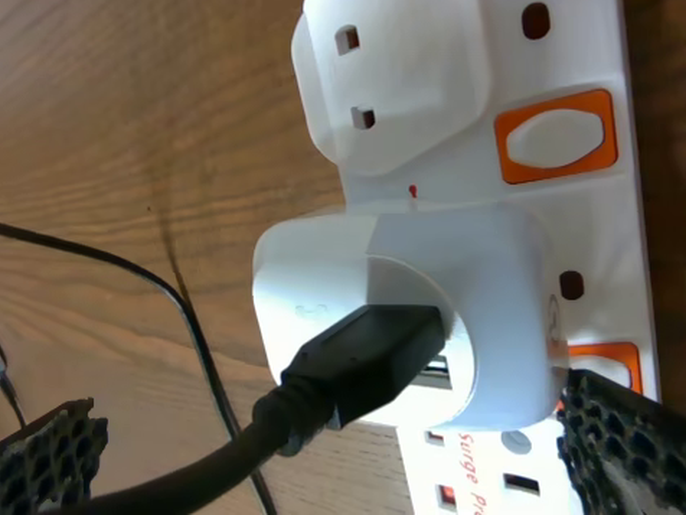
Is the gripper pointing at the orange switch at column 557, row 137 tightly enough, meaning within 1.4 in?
no

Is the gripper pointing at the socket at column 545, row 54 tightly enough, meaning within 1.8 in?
no

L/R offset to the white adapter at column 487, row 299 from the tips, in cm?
3.1 cm to the right

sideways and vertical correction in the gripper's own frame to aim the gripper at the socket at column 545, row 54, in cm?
4.7 cm to the right, 6.9 cm up

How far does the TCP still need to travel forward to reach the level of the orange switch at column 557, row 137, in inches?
about 1.0 in

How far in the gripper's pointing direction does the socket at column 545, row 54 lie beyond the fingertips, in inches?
about 1.1 in

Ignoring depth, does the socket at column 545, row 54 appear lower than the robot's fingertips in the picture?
no

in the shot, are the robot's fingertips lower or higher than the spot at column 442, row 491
higher

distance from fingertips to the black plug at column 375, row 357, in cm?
about 3.5 cm

